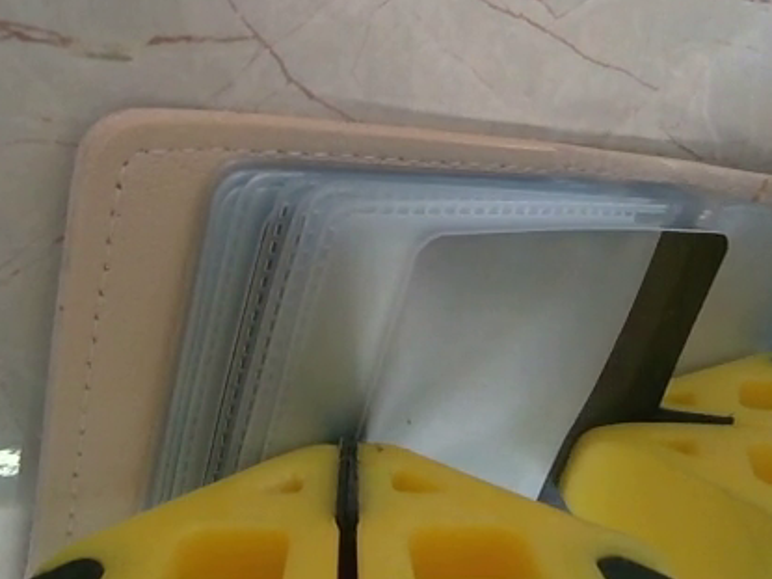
Query: How far is the pale credit card seen at x=503, y=352 beyond where the jaws currently end, along the gripper axis (mm)?
Result: 14mm.
Query: How far left or right should I steer the arm to line up with the pale credit card seen at x=503, y=352?
(A) left by 22mm
(B) right by 22mm
Result: B
